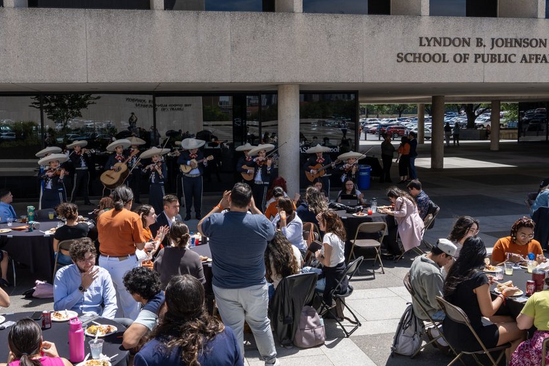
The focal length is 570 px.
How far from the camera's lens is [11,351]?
137 inches

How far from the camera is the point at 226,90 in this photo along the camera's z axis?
17016 mm

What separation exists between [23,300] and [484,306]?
6.24 metres

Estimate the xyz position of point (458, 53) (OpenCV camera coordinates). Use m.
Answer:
(4.59, -3.25, 14.40)

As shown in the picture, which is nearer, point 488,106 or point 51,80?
point 51,80

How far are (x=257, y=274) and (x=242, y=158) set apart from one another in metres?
8.75

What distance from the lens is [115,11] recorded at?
12388 mm

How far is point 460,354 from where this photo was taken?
18.3ft

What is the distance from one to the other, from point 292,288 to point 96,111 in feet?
40.3

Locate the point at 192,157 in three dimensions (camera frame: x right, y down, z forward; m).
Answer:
(-1.93, -0.60, 13.23)

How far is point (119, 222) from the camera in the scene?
269 inches

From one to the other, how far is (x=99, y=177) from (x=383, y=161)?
10.0m

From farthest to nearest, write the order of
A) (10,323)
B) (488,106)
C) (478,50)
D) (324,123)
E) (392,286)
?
(488,106), (324,123), (478,50), (392,286), (10,323)

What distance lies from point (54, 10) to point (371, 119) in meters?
66.6

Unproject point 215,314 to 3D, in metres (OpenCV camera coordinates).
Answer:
(-0.71, 1.57, 6.85)

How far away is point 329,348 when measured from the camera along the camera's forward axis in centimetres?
652

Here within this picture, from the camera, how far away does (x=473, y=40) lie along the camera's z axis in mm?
14422

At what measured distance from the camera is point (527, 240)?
24.0 feet

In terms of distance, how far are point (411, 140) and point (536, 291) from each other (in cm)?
1411

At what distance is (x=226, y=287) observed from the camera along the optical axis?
18.2 ft

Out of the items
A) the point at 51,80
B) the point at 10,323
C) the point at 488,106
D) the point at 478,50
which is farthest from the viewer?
the point at 488,106

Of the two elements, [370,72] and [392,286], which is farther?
[370,72]

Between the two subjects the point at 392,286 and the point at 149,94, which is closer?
the point at 392,286
